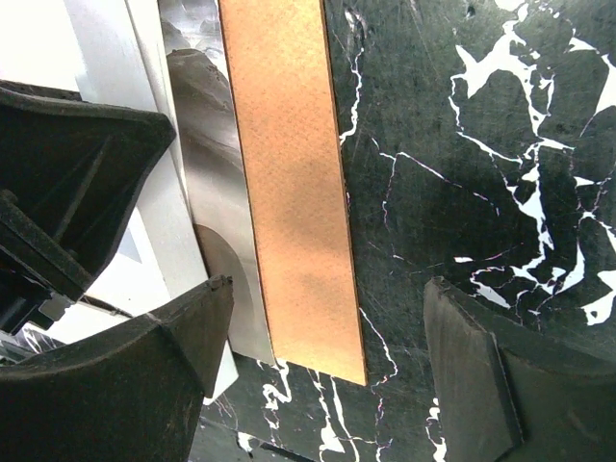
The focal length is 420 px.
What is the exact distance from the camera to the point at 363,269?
6.72 inches

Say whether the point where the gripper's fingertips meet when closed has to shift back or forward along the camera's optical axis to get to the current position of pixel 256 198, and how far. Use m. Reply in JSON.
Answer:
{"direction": "forward", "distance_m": 0.036}

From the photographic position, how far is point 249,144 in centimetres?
17.4

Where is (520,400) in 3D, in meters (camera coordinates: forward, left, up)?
(0.064, -0.035, -0.028)

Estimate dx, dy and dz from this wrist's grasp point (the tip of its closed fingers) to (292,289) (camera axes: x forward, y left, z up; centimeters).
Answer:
(4.8, 1.3, -0.8)

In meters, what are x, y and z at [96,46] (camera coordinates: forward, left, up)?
(0.173, 0.083, 0.073)

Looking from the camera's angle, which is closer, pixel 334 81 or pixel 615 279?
pixel 615 279

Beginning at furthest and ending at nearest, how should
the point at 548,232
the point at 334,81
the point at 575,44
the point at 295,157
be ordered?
1. the point at 295,157
2. the point at 334,81
3. the point at 548,232
4. the point at 575,44

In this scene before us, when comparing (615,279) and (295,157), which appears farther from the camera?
(295,157)

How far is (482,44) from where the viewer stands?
0.369 feet

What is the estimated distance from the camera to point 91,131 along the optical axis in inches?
6.01

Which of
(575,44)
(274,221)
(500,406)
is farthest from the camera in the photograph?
(274,221)

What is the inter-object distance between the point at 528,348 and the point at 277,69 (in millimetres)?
123

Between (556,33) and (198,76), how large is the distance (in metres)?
0.130

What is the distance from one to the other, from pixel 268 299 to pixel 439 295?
0.357ft

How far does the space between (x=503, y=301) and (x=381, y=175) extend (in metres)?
0.062

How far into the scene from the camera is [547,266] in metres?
0.127

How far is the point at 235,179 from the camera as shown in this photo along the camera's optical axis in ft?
0.607

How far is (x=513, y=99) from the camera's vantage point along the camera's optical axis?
0.114 meters

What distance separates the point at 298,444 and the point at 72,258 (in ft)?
0.588

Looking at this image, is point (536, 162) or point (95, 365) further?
point (536, 162)

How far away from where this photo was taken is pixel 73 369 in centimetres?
6.9

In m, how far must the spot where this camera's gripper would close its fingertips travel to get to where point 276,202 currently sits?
0.047

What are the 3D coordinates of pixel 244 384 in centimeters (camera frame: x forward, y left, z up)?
(26.1, 3.8, -9.5)

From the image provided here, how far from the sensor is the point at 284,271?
195mm

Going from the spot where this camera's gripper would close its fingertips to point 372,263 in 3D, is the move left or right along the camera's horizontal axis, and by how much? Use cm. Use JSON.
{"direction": "right", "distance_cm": 2.0}
